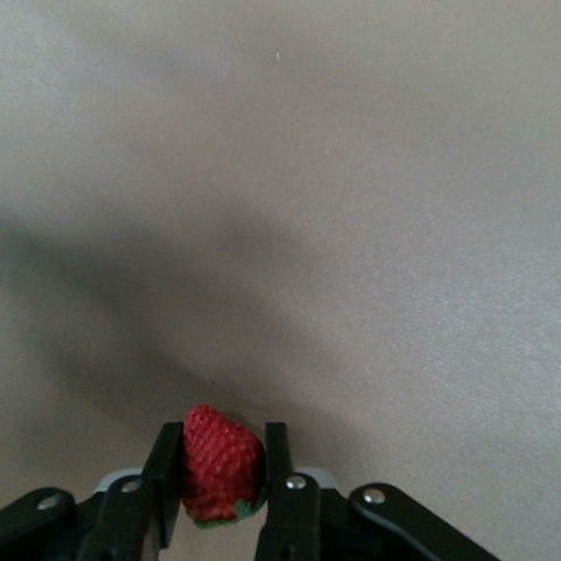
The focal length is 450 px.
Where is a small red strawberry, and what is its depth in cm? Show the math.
Location: (219, 477)
Edge pixels: (224, 414), (224, 524)
Size in the image = 524 - 414 = 110 px
True size: about 3.3 cm
Distance = focal length * true size / size in the image = 450 * 3.3 / 110 = 13.5 cm
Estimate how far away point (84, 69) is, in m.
0.181
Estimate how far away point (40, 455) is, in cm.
18.0
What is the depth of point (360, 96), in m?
0.163
